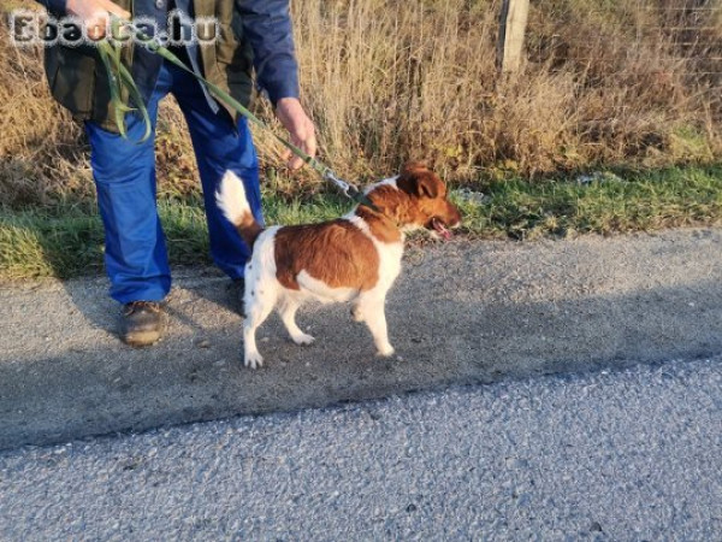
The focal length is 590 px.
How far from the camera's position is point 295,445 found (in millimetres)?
2436

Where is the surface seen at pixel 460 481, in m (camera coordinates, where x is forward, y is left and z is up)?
(2.24, -0.38, -0.79)

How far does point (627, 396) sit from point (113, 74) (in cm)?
271

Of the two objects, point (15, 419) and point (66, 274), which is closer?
point (15, 419)

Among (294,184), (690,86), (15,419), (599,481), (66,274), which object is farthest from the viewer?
(690,86)

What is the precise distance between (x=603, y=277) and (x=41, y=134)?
5303 millimetres

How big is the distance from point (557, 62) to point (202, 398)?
17.1 feet

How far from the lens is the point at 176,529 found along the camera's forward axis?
6.81ft

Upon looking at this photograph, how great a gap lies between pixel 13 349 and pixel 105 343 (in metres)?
0.47

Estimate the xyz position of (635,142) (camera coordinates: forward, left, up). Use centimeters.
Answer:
(555, -258, 120)

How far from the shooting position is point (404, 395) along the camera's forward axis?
271cm

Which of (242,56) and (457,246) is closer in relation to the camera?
(242,56)

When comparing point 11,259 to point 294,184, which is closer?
point 11,259

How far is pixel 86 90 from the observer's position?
283 centimetres

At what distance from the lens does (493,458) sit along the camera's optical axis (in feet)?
7.67

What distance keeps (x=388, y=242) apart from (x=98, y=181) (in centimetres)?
157

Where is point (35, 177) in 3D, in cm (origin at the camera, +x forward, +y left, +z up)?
(538, 295, 85)

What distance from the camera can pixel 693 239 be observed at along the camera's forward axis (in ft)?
13.3

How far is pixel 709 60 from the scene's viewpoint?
20.4ft

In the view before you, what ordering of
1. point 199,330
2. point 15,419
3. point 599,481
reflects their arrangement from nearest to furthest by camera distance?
point 599,481, point 15,419, point 199,330

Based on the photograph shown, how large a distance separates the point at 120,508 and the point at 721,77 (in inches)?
266

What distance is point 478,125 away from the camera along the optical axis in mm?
5430

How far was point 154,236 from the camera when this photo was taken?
133 inches
